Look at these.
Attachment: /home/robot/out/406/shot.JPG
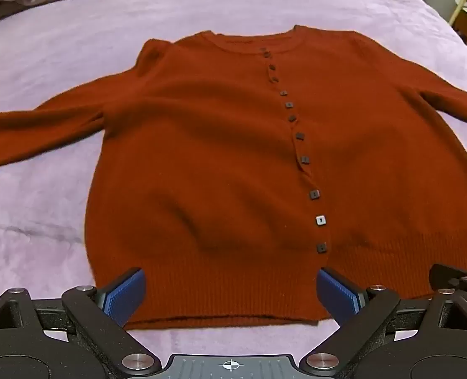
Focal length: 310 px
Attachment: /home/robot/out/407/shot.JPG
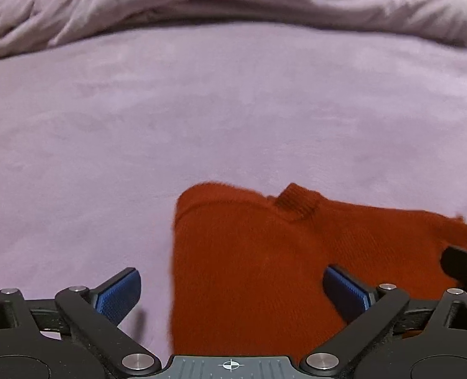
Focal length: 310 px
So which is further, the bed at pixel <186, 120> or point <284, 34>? point <284, 34>
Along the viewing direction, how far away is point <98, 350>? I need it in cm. 6.4
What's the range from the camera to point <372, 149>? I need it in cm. 26.8
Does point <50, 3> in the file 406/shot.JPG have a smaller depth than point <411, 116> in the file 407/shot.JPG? no
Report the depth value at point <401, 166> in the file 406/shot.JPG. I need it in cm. 33.3
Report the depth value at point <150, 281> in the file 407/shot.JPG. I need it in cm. 18.2
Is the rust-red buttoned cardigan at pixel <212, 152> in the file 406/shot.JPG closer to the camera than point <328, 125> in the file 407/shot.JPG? no
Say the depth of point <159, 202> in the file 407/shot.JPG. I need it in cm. 23.0
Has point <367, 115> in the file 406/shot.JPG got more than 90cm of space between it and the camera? no
